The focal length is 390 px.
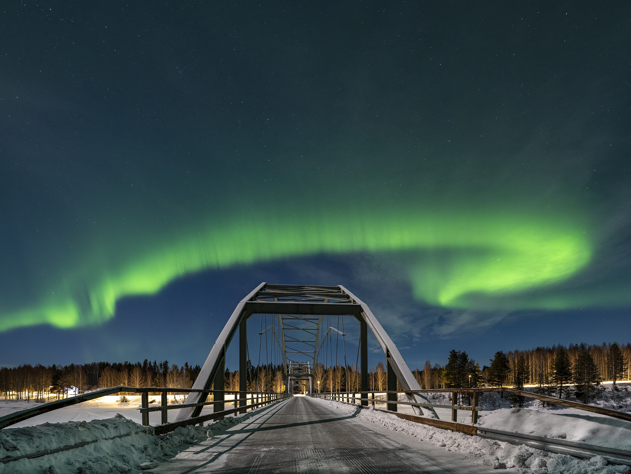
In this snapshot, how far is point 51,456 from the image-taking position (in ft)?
12.6

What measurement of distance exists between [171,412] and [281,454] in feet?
142

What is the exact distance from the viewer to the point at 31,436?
3828 mm

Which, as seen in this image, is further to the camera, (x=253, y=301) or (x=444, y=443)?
(x=253, y=301)

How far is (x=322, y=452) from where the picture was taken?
5.83m

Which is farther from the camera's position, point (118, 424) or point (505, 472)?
point (118, 424)

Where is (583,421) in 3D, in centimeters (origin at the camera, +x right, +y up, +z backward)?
(330, -230, -482)

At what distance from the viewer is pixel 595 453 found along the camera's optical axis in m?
4.15

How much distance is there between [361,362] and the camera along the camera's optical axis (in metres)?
21.4

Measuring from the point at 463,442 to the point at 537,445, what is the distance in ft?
4.31

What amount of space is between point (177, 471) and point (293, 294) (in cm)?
2095

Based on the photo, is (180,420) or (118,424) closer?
(118,424)

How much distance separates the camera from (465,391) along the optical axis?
24.0 ft

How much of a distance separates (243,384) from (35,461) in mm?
14430

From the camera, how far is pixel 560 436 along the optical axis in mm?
4812

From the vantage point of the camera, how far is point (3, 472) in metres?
3.29

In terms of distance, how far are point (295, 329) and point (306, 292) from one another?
1603 cm

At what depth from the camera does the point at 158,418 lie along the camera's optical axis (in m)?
30.7

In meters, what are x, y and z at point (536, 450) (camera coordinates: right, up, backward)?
(2.61, -2.55, -4.62)

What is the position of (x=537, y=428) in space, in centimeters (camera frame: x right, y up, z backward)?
(301, -262, -531)

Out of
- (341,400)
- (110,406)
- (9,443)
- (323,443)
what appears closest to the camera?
(9,443)

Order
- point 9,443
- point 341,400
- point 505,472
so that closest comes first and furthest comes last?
point 9,443 < point 505,472 < point 341,400

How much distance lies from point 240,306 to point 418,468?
14129 mm
